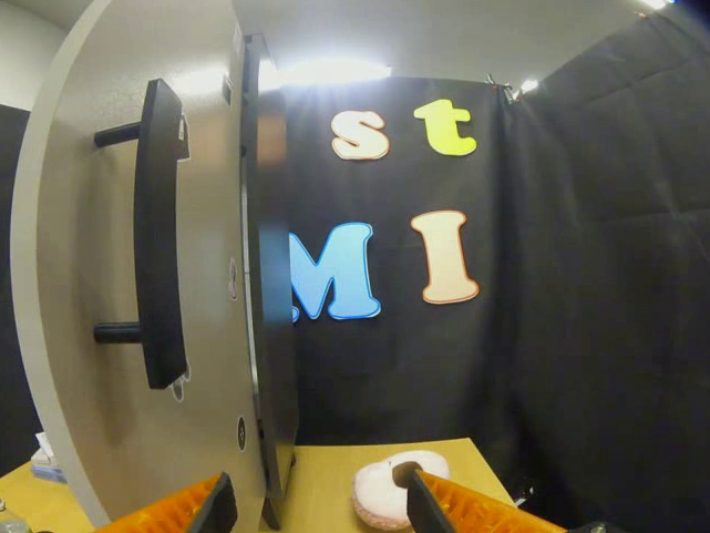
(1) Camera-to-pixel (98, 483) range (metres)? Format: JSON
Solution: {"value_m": 0.092}
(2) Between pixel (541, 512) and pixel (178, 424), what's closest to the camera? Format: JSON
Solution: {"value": "pixel (178, 424)"}
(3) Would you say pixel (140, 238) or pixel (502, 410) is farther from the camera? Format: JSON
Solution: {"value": "pixel (502, 410)"}
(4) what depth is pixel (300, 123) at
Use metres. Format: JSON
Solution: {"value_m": 1.135}
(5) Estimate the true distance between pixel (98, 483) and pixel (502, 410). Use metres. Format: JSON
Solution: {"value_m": 1.079}
